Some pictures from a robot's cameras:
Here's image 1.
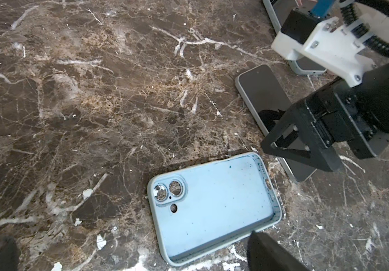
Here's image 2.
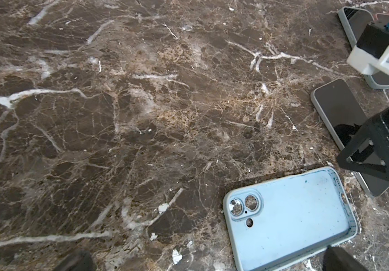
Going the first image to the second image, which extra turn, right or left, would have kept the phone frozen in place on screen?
right

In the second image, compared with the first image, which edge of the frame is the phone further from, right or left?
left

